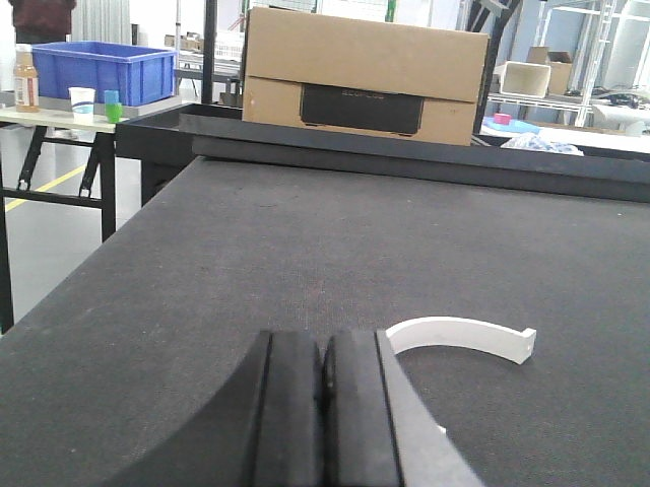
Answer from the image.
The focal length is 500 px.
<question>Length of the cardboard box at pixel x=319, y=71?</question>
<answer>Roughly 17.7 in</answer>
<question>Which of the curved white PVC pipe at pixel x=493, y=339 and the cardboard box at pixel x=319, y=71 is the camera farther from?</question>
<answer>The cardboard box</answer>
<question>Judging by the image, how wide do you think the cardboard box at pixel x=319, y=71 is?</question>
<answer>Roughly 8.2 in</answer>
